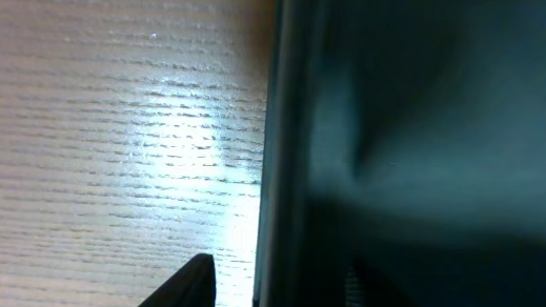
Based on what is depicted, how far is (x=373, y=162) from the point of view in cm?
10.8

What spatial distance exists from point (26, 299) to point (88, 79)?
0.355ft

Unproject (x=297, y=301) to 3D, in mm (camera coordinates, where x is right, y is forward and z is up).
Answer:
(9, 125, -54)

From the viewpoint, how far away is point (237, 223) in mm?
126

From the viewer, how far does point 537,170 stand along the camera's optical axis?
4.24 inches

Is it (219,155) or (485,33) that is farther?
(219,155)

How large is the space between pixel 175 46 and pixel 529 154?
11.4cm

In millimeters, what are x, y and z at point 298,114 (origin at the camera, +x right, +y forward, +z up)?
(8, 102, 12)

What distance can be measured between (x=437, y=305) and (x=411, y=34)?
3.88 inches

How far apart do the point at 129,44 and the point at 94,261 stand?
0.089 meters

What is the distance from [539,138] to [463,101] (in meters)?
0.029

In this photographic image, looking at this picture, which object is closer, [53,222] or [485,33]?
[485,33]

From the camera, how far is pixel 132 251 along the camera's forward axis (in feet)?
0.438

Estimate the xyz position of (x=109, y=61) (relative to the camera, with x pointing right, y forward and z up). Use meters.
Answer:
(-0.048, 0.101, 0.027)

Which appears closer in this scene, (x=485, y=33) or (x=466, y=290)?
(x=485, y=33)

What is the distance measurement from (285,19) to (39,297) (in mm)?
152

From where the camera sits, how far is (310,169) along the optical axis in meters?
0.109

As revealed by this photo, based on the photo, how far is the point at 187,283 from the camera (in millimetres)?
75

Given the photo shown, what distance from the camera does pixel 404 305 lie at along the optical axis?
64mm

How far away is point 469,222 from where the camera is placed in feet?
0.376

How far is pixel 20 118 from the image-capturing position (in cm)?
11.0
